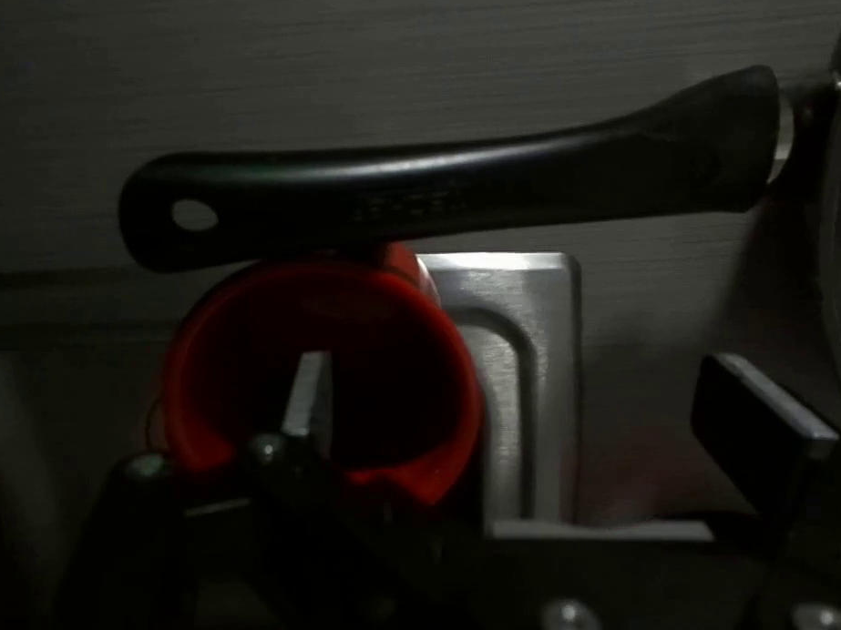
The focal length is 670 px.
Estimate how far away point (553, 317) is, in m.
0.27
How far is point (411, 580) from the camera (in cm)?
8.0
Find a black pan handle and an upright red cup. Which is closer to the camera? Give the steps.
Black pan handle: at (439, 189), depth ~ 17.0 cm
Upright red cup: at (370, 365), depth ~ 21.5 cm
Comparison: 17.0 < 21.5
Closer: black pan handle
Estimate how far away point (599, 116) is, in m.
0.24
